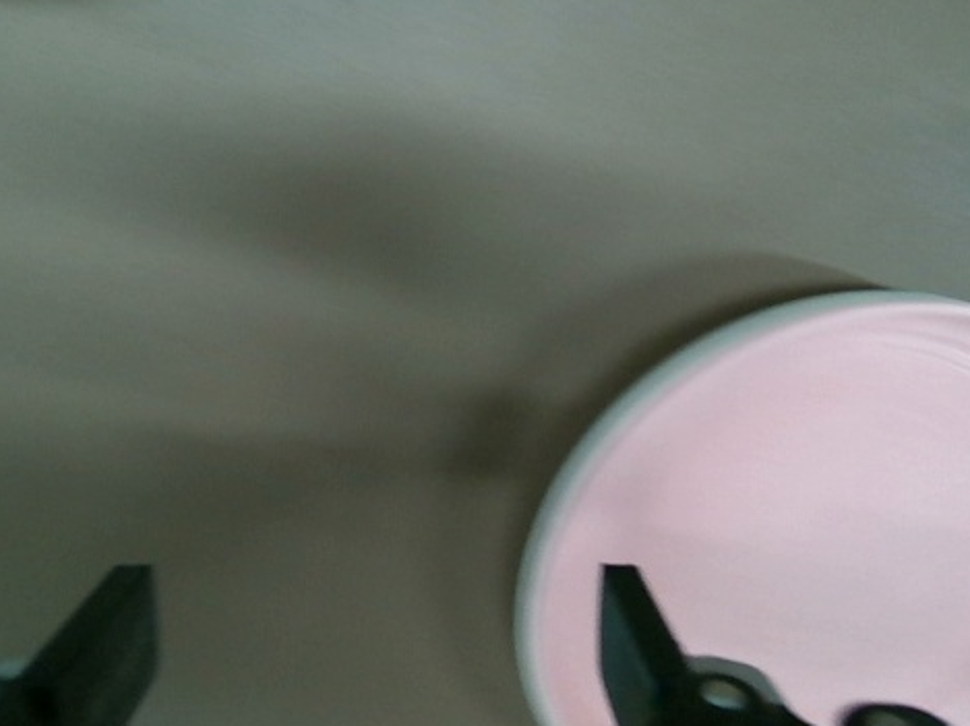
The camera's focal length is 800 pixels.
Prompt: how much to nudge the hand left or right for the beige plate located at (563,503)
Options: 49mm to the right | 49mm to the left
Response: 49mm to the right

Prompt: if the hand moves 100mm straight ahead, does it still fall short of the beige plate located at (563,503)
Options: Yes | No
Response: No

